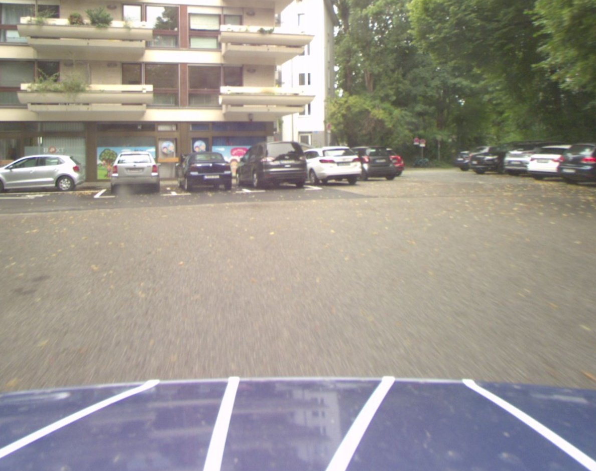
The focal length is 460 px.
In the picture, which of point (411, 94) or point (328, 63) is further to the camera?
point (411, 94)

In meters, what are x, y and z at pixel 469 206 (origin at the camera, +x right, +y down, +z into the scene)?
(4.16, -0.81, 12.08)

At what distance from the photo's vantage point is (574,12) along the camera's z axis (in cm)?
921

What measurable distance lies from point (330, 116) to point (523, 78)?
16.5 metres

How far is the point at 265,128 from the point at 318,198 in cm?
970

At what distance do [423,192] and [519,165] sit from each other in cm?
847

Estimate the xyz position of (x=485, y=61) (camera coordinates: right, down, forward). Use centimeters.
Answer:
(995, -936, 2478)

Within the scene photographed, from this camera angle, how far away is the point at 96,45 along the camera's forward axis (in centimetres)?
1718

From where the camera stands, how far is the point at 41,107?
671 inches

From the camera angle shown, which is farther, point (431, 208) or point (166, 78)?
point (166, 78)

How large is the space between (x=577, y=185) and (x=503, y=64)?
1216cm

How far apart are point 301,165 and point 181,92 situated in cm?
784

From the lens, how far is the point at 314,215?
34.3ft

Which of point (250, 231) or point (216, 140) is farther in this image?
point (216, 140)

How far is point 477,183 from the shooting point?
19.5m

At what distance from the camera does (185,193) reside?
16.3m

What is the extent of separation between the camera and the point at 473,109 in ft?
164

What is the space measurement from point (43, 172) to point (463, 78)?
37567 millimetres

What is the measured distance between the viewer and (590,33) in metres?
9.96

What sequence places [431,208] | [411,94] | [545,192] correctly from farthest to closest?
1. [411,94]
2. [545,192]
3. [431,208]

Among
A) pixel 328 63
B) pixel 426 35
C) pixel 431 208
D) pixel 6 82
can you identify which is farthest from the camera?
pixel 328 63

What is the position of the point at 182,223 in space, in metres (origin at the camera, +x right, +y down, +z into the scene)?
(-2.49, -0.24, 9.57)

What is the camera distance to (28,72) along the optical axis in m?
18.0
